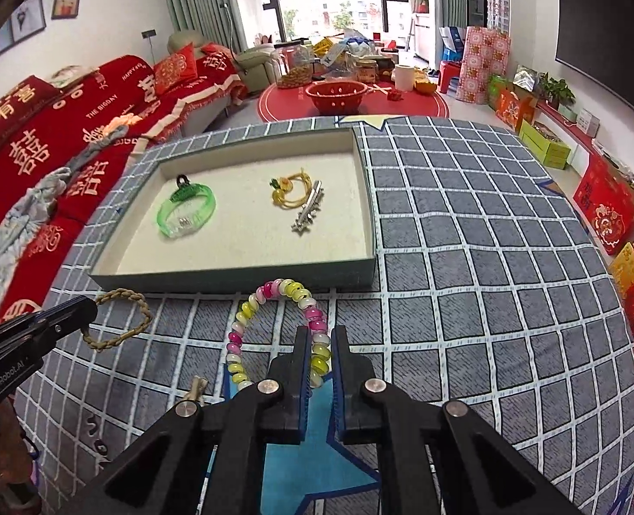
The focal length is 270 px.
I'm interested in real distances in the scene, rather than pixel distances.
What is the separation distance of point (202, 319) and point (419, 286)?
178 millimetres

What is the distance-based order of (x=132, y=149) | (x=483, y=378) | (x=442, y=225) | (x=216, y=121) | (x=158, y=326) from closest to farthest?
(x=483, y=378) → (x=158, y=326) → (x=442, y=225) → (x=132, y=149) → (x=216, y=121)

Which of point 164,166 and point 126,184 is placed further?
point 126,184

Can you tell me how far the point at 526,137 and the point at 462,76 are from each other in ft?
2.92

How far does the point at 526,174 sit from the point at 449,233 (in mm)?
206

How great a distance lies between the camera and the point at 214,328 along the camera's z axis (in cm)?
19.7

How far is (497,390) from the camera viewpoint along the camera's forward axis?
0.14m

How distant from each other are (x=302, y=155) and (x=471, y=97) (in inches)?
95.61

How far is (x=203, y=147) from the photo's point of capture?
1.377ft

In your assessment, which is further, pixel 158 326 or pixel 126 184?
pixel 126 184

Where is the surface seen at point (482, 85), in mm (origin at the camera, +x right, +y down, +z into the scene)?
(1457, -1551, 1658)

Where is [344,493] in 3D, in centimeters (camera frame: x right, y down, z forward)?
(1.7, 14.2, 11.4)

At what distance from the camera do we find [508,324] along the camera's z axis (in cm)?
16.6

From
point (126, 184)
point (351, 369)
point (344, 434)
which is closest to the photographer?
point (344, 434)

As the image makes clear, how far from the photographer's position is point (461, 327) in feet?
0.56

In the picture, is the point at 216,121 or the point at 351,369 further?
the point at 216,121

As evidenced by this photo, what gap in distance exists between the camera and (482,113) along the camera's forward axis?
5.556 ft

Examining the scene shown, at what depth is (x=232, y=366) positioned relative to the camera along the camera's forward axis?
5.30 inches

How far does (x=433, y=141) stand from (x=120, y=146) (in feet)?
3.99

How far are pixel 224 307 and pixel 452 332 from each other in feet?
0.59

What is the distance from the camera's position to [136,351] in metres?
0.19

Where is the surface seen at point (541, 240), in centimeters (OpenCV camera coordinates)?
(23.7, -2.1, 20.7)

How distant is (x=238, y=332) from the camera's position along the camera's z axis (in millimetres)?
148
